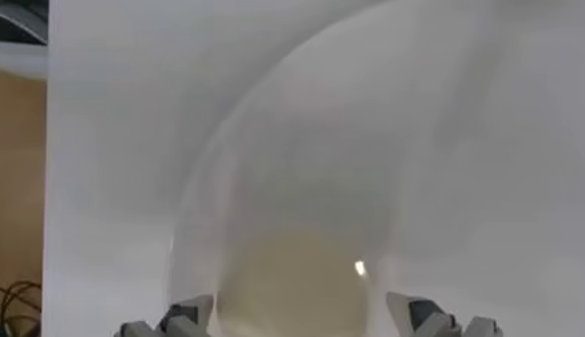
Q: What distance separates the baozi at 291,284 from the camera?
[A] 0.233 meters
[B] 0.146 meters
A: [A] 0.233 meters
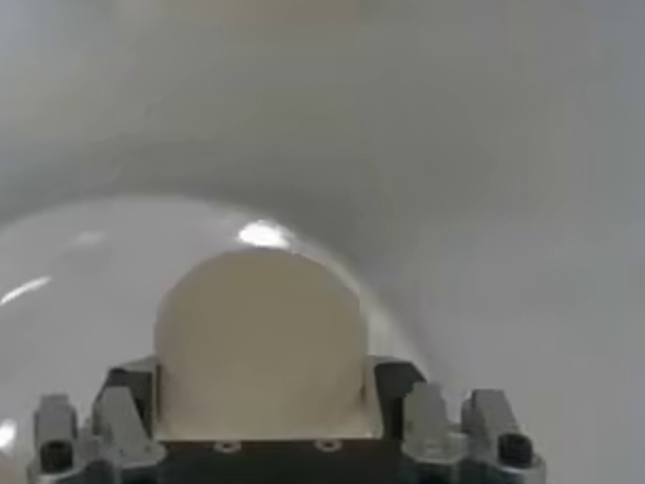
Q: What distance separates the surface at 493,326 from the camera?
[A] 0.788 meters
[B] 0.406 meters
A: [B] 0.406 meters
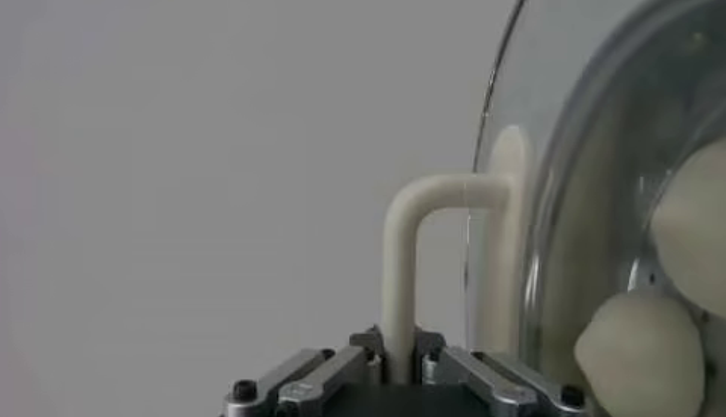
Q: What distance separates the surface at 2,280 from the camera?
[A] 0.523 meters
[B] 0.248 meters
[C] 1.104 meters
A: [A] 0.523 meters
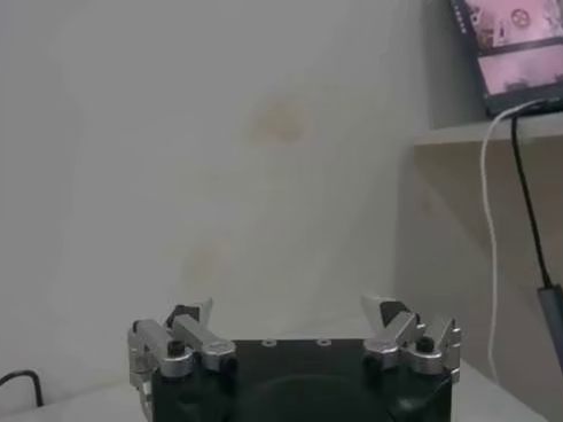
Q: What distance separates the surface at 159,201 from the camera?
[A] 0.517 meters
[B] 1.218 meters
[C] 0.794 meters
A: [A] 0.517 meters
